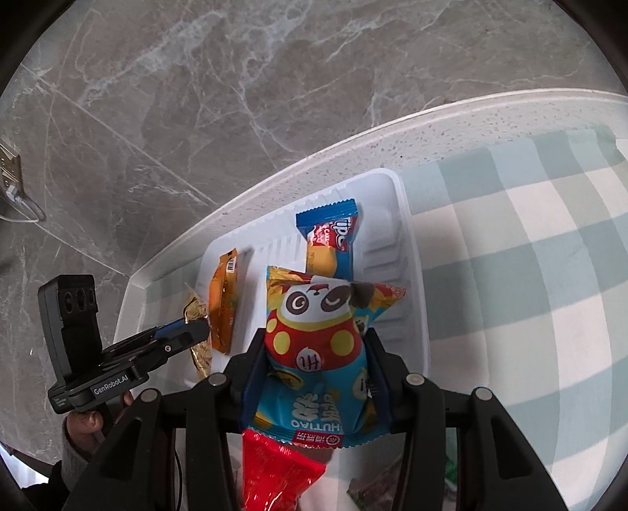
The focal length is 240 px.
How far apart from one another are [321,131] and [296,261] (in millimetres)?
131

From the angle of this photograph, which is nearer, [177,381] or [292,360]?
[292,360]

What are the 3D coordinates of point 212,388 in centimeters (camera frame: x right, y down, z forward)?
(-3.5, 4.0, 7.0)

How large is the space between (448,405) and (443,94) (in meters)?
0.21

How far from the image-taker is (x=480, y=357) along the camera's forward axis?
120 mm

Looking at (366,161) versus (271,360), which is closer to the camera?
(271,360)

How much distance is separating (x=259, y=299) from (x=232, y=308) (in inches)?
1.41

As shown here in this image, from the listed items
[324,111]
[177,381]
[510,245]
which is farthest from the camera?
[177,381]

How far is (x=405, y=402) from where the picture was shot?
0.07m

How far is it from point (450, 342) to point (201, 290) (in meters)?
0.29

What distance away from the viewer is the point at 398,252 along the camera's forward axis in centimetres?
18.1

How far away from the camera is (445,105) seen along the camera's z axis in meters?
0.14

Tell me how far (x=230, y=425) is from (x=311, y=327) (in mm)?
49

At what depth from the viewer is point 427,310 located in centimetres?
15.5

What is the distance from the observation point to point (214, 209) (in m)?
0.29

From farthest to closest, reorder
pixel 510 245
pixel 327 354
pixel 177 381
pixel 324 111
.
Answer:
1. pixel 177 381
2. pixel 324 111
3. pixel 510 245
4. pixel 327 354

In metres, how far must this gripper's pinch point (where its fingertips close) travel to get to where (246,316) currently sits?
0.15

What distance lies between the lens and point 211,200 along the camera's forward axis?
276 mm

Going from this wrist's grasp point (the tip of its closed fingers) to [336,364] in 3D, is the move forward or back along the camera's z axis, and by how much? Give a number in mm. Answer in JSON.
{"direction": "back", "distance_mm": 40}

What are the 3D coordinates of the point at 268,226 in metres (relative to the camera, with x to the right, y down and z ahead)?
(-0.052, -0.051, 0.266)

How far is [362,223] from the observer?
20.3cm

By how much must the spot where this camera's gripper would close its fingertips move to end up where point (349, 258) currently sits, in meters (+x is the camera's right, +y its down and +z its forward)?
(0.027, -0.047, 0.061)

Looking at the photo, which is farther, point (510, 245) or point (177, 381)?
point (177, 381)

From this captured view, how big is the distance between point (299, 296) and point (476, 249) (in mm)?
137

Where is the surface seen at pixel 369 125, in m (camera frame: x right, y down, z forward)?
(0.048, -0.128, 0.180)

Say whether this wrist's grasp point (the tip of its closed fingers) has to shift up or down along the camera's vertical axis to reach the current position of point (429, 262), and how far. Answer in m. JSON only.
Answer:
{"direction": "up", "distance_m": 0.043}

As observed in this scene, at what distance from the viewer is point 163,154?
0.667 feet
